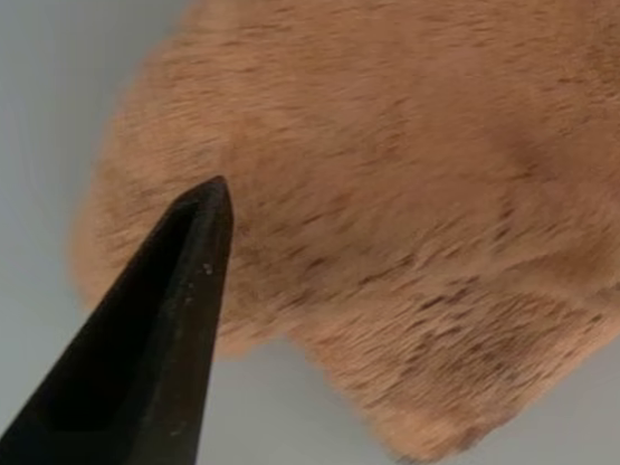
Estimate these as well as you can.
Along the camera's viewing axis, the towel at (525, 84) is 146 millimetres out.
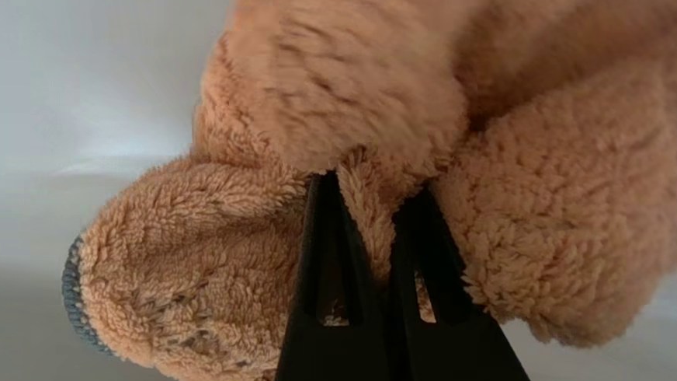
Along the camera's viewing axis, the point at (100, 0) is 118 millimetres out.
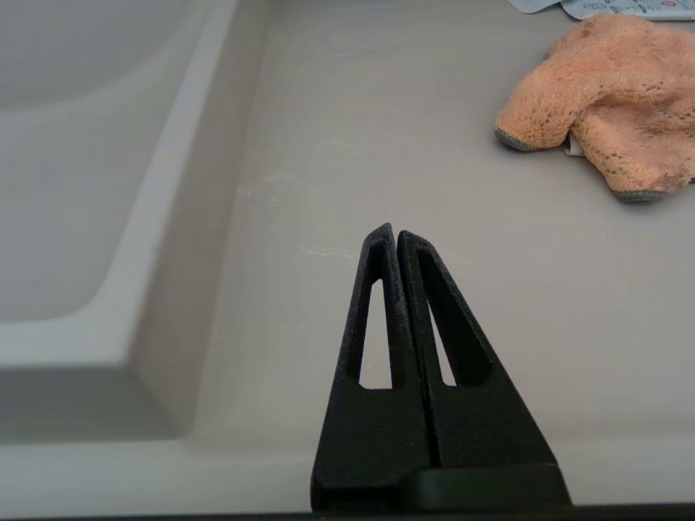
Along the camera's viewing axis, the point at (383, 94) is 308 millimetres out.
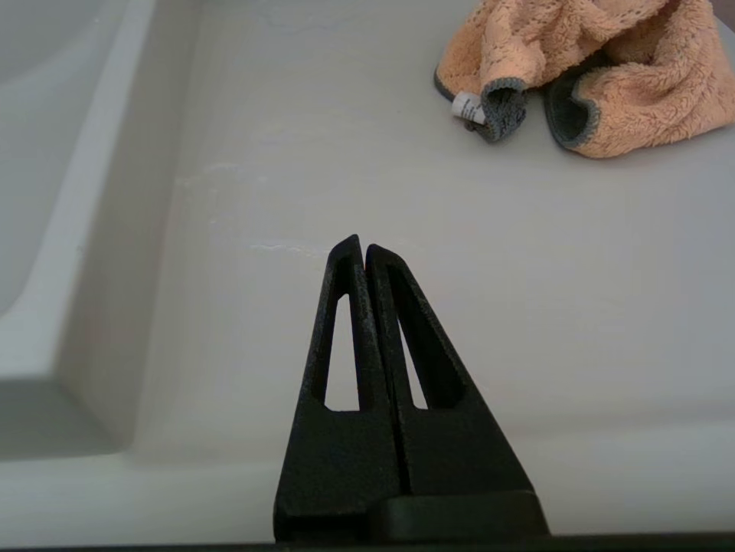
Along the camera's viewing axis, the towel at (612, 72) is 264 millimetres out.
